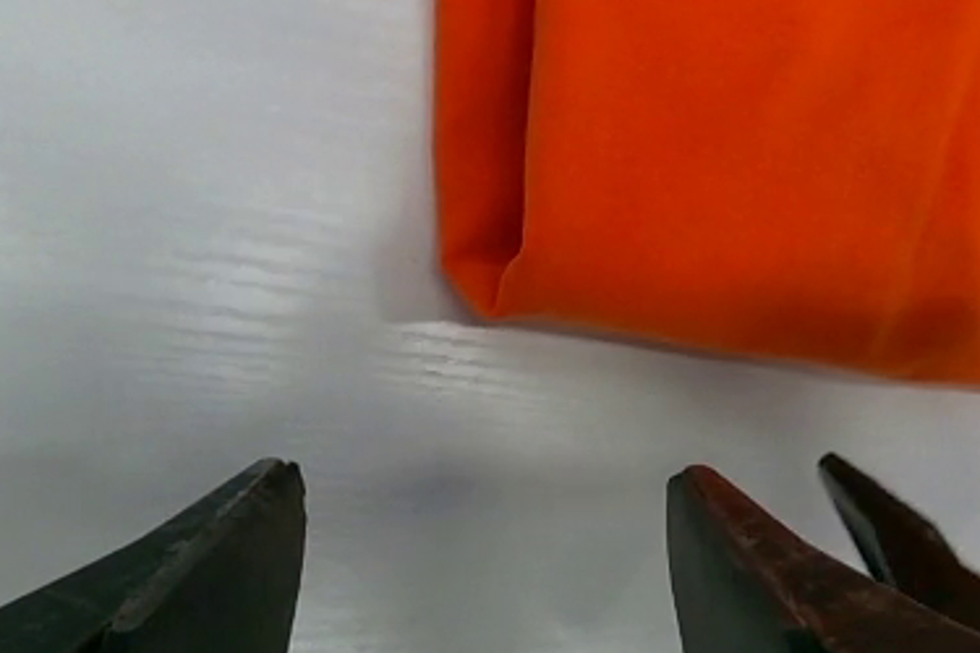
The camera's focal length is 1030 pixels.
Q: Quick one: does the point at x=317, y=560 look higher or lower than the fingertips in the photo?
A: lower
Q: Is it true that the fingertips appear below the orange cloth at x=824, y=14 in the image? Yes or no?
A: yes
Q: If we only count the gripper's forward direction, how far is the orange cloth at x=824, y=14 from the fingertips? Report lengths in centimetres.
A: 12.9 centimetres
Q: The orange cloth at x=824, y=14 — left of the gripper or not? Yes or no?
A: no
